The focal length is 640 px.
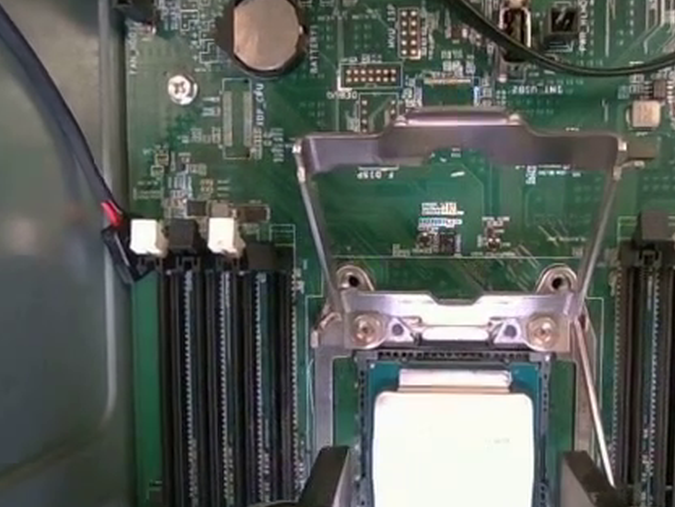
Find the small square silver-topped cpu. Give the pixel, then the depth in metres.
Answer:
[455, 472], 0.165 metres

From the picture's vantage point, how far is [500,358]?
165 mm

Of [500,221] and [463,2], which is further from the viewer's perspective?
[500,221]

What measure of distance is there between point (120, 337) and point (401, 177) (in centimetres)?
9.0

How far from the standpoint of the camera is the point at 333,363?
6.95 inches

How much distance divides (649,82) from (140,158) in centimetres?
14.1

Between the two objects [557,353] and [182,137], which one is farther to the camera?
[182,137]

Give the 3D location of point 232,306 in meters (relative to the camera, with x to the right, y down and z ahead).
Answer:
(-0.028, 0.015, 0.180)

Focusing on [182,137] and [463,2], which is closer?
[463,2]

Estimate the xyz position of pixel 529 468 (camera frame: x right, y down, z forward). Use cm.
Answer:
(5.1, 5.7, 16.2)

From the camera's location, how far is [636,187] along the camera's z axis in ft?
0.536

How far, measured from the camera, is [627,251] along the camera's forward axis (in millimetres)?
157

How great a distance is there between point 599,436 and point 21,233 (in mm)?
148

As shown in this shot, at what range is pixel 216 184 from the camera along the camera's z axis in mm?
184

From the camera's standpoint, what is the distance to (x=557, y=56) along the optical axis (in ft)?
0.547

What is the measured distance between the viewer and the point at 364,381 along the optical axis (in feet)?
0.569

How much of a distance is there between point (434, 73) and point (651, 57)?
5.7 cm

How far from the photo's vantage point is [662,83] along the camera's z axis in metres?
0.161
